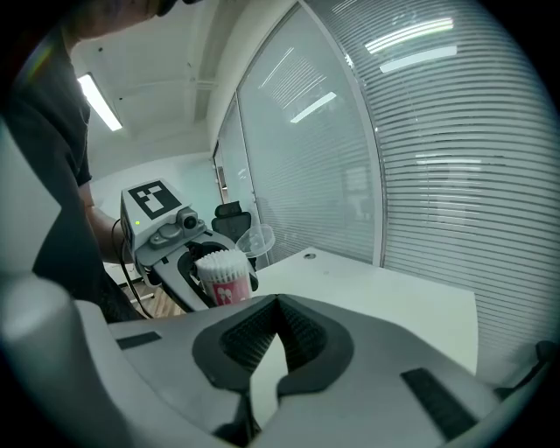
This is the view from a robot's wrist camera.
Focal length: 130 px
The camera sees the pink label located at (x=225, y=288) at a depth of 4.5 inches.
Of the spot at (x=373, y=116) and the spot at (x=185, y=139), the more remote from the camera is the spot at (x=185, y=139).
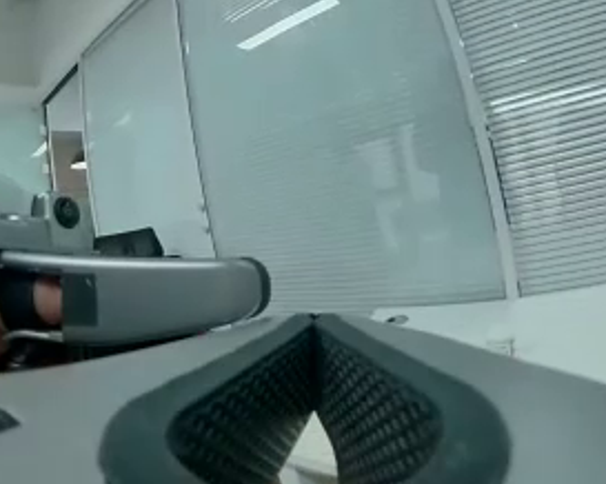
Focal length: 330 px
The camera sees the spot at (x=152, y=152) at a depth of 58.3 inches.
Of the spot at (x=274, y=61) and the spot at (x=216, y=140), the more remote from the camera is the spot at (x=216, y=140).
